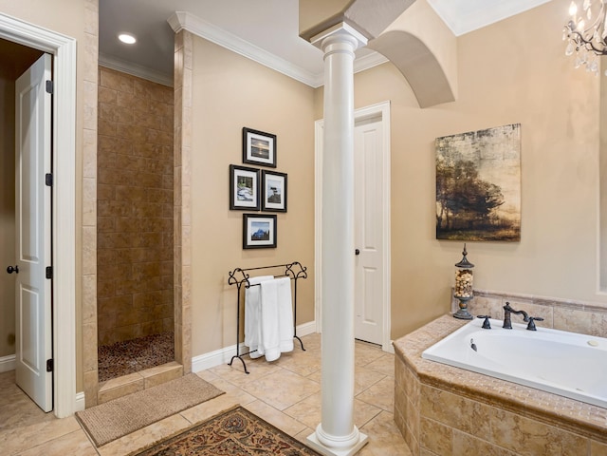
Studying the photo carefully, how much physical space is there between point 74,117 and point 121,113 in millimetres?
1376

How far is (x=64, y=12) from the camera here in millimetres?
2219

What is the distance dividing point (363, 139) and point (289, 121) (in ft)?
2.67

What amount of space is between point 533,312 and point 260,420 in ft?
6.86

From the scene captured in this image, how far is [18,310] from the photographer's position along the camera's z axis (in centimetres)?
258

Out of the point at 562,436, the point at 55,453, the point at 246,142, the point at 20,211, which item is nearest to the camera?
the point at 562,436

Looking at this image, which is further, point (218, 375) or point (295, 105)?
point (295, 105)

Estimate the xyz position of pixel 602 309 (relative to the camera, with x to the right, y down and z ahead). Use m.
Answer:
(1.98, 0.54, 2.33)

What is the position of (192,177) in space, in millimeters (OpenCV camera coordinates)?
(-921, -419, 2910)

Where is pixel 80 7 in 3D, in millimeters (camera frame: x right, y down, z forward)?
(-1444, -1426, 2277)

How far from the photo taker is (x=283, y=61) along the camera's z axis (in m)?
3.62

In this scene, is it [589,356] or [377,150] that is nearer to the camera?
[589,356]

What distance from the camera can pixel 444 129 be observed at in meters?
3.06

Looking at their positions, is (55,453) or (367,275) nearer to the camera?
(55,453)

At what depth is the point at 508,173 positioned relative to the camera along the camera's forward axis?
2.70 meters

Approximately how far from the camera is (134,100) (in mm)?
3619

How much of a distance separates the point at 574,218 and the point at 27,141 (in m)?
3.82

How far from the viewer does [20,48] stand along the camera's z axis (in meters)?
2.81

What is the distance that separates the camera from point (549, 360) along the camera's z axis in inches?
88.0

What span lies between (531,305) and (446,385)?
136 centimetres

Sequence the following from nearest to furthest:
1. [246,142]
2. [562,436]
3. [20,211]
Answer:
[562,436]
[20,211]
[246,142]

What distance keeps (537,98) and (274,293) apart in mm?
2584

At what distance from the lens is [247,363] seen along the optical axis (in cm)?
315
